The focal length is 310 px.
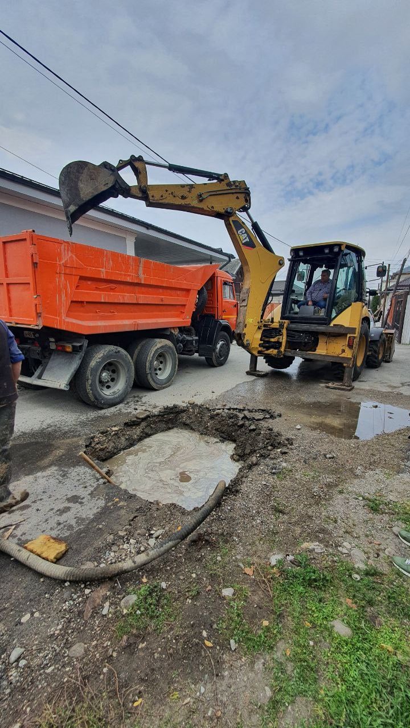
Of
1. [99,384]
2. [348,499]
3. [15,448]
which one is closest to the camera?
[348,499]

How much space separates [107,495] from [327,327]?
16.7ft

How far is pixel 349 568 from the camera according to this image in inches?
77.3

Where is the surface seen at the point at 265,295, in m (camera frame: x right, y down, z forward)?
(1.31, -1.50, 6.83)

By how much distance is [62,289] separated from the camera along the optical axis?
439 cm

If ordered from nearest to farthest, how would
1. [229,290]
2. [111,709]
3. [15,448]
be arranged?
[111,709], [15,448], [229,290]

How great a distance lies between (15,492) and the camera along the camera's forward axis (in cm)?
285

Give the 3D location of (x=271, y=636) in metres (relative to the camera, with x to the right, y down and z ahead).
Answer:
(0.33, 1.37, 1.57)

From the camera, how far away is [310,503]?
2631 mm

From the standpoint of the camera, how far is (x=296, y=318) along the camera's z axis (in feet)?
22.6

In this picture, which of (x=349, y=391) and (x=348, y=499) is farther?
(x=349, y=391)

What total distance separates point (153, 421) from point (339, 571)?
10.1ft

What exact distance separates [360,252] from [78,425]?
258 inches

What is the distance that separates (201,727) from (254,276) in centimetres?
643

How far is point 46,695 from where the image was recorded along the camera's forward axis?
135 cm

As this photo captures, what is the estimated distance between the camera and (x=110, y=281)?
5.03 meters

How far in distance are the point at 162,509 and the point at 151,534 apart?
0.28 m

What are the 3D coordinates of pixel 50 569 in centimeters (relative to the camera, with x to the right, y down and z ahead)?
(-95, 127, 193)

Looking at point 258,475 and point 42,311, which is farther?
point 42,311

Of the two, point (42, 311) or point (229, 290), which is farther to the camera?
point (229, 290)

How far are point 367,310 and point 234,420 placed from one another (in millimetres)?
4736

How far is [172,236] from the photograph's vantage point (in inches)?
505

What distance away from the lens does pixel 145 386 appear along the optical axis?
6121 mm
